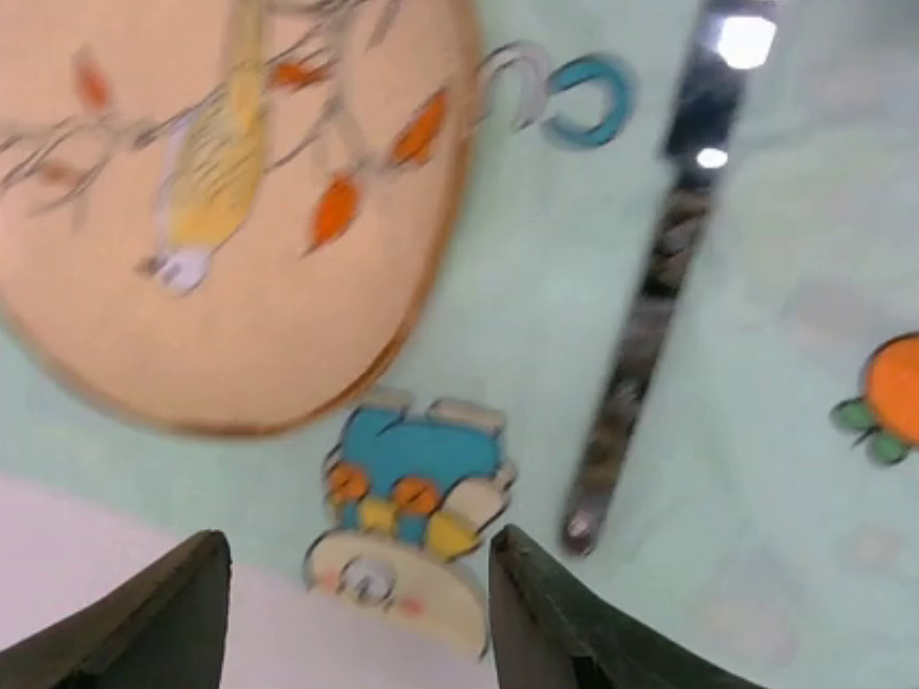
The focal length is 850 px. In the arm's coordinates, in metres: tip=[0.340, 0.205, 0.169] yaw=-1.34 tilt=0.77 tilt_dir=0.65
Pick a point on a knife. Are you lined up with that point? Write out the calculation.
Knife: at (734, 33)
Going straight down, the gripper lands at: (532, 417)
Error right in the image ≈ 0.055 m
Error up in the image ≈ 0.109 m
Image right, in the arm's axes = (cos(yaw), sin(yaw)) = (cos(-1.34), sin(-1.34)) = (0.229, -0.973)
Image up, in the arm's axes = (-sin(yaw), cos(yaw)) = (0.973, 0.229)
Move = error right × image right + error up × image up = 0.055 × (0.229, -0.973) + 0.109 × (0.973, 0.229) = (0.119, -0.029) m
Target = tip + move = (0.340, 0.205) + (0.119, -0.029) = (0.459, 0.176) m
Distance to move = √(0.119² + (-0.029)²) = 0.122 m
Lined up (within 0.02 m)? 0.122 ≥ 0.02, so no
